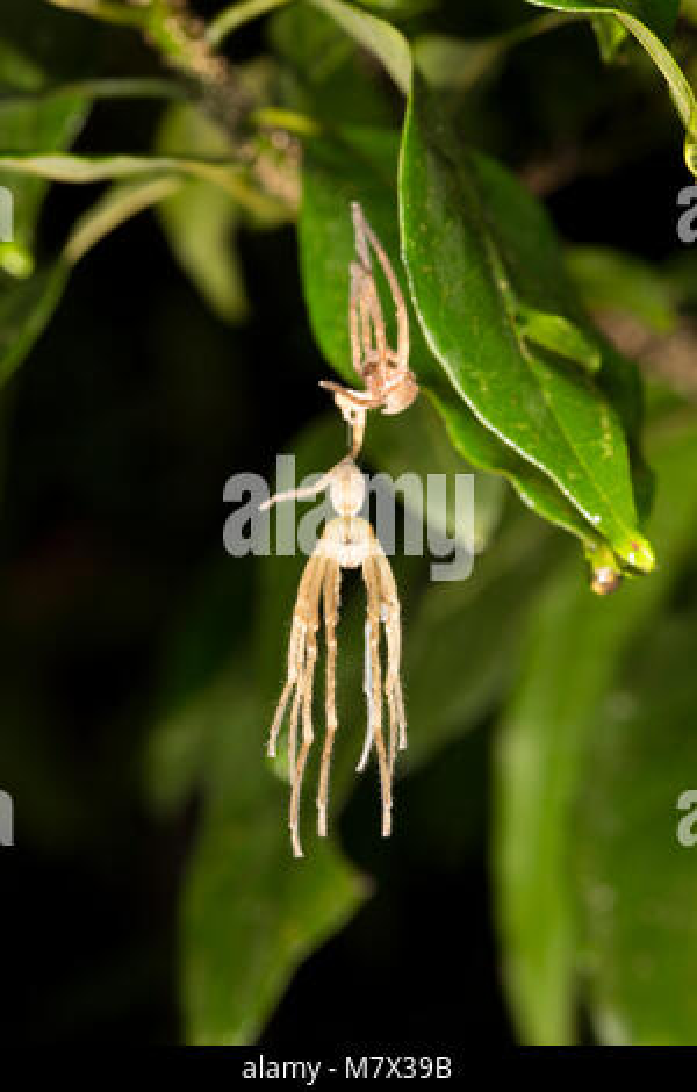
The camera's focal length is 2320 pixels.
(1) How far off is the spider near x=324, y=600 from whoever took this picture, in cm? No need to be exact.
Solution: 27 centimeters.
(2) Quick one: depth of the large green leaf near x=489, y=324, in cm? No need to be exact.
Solution: 25 centimeters.
(3) Find which of the surface at x=472, y=38 and the surface at x=533, y=700 lies farther from the camera.
Solution: The surface at x=533, y=700.
(4) Work out how far the surface at x=528, y=923 is from the camera's viewpoint. I need it in cm. No need to be exact.
Solution: 39 centimeters.
(5) Say the depth of the surface at x=221, y=921. I need it in cm. No need to be exact.
Solution: 35 centimeters.
